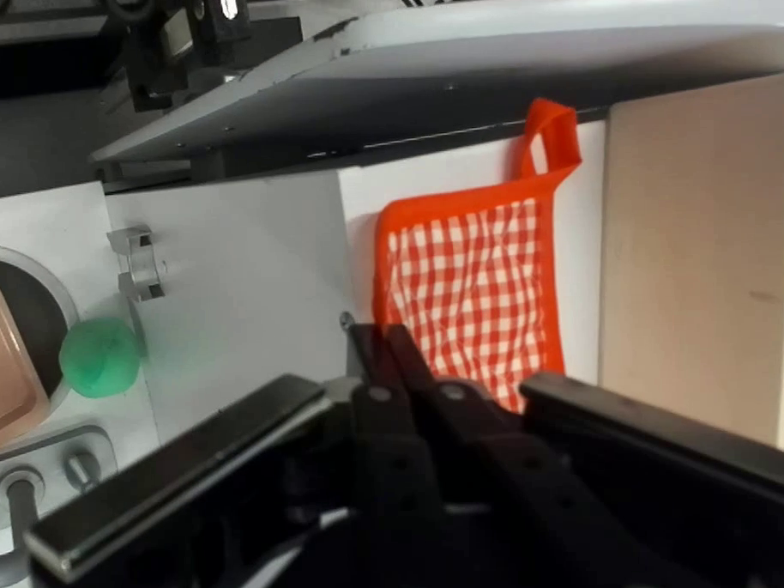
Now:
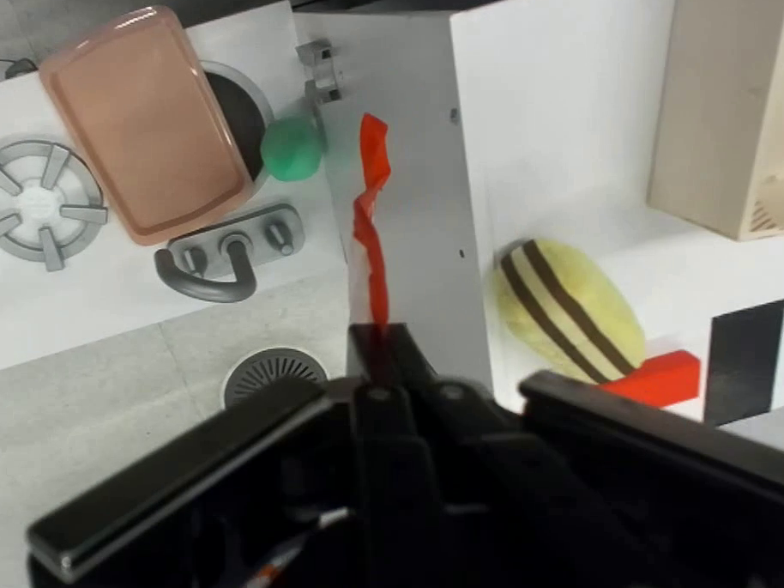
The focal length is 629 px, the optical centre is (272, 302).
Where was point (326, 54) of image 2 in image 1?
[145, 241]
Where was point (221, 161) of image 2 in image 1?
[5, 372]
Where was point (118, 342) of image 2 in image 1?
out of view
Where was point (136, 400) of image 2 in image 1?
out of view
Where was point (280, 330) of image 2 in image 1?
hidden
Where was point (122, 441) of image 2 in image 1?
out of view
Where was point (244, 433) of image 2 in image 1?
on the gripper
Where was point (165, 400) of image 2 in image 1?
out of view
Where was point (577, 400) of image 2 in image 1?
on the gripper
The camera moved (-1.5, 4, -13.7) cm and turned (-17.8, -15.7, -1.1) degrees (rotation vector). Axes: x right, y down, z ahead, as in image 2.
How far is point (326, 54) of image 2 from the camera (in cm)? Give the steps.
Match in image 1: (145, 241)
Lens distortion: small
Without the rotation = (145, 241) rotated by (17.8, 15.7, 1.1) degrees = (321, 32)
Disparity in y = 32 - 54 = -22 px
Pixels from centre = 32 - 302 = -270 px
Depth = (focal length × move down - pixels from centre × move ahead) / disparity = (629 × 4 - (-270) × (-13.7)) / (-22) = (2516 - 3699) / (-22) = -1183 / (-22) = 53.8 cm
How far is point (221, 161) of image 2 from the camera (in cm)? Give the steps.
Match in image 1: (5, 372)
Lens distortion: small
Without the rotation = (5, 372) rotated by (17.8, 15.7, 1.1) degrees = (191, 172)
Disparity in x = 191 - 221 = -30 px
Pixels from centre = 191 - 272 = -81 px
Depth = (focal length × move right - pixels from centre × move ahead) / disparity = (629 × (-1.5) - (-81) × (-13.7)) / (-30) = (-943.5 - 1109.7) / (-30) = -2053.2 / (-30) = 68.4 cm
